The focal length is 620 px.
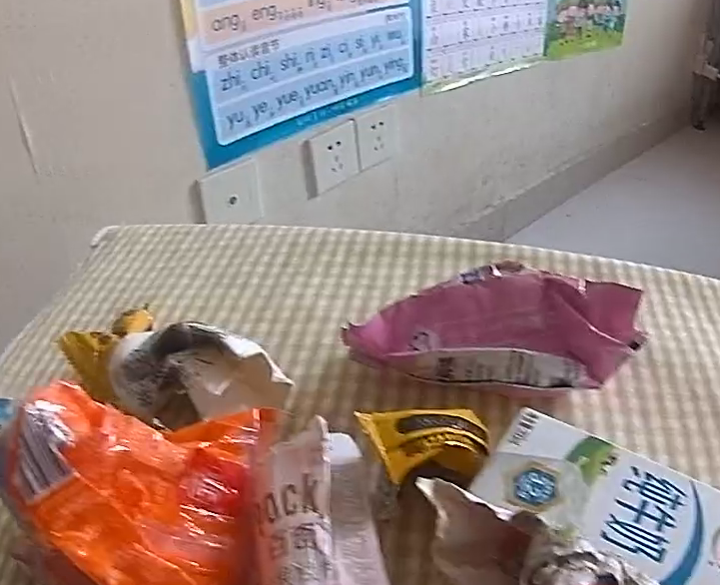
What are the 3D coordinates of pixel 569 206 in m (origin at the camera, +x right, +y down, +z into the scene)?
(0.504, -0.230, 1.445)

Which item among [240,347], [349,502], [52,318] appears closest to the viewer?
[349,502]

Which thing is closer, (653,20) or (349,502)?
(349,502)

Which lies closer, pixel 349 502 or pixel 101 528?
pixel 101 528

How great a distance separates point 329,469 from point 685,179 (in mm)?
1745

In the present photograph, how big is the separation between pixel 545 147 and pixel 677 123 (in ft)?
3.15

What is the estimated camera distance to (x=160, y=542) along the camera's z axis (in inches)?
7.20

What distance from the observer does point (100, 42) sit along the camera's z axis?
0.56 m

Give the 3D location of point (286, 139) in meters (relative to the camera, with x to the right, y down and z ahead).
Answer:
(-0.098, -0.207, 0.797)

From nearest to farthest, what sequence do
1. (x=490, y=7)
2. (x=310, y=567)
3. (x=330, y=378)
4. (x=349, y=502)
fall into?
(x=310, y=567)
(x=349, y=502)
(x=330, y=378)
(x=490, y=7)

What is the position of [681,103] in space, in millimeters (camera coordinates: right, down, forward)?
(1094, -737, 1901)

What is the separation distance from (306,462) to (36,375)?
0.22 meters

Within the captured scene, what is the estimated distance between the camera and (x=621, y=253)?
49.95 inches

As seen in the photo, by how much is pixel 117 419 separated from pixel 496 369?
17.1 cm

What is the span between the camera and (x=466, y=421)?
24.3cm

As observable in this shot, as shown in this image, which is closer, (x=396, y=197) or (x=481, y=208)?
(x=396, y=197)

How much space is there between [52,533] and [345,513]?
0.358 feet

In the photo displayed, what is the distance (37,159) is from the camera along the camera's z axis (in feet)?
1.83

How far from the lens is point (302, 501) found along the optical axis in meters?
0.21

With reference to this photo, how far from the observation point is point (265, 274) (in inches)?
16.01

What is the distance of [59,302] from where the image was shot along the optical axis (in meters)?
0.41

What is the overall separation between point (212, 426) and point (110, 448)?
6.1 cm

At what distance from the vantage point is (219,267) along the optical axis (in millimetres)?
421
